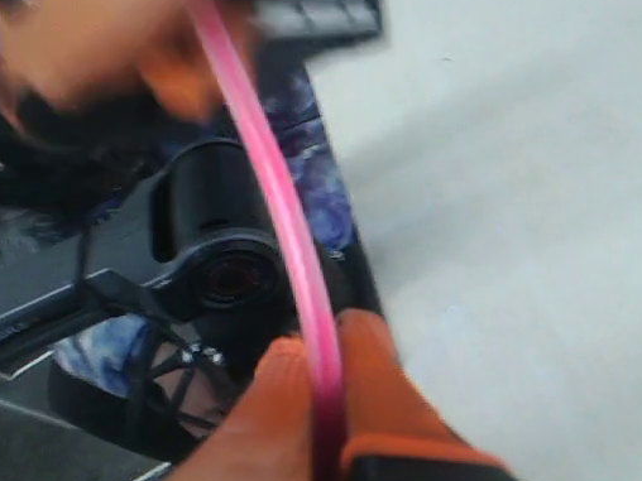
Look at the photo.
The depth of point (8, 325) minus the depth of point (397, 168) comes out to -0.152 m.
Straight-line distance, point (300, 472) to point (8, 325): 0.366 m.
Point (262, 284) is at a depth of 0.360 m.
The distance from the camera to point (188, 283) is 0.345 m.
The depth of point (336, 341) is 0.098 m.
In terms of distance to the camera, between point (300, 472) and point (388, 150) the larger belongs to point (388, 150).
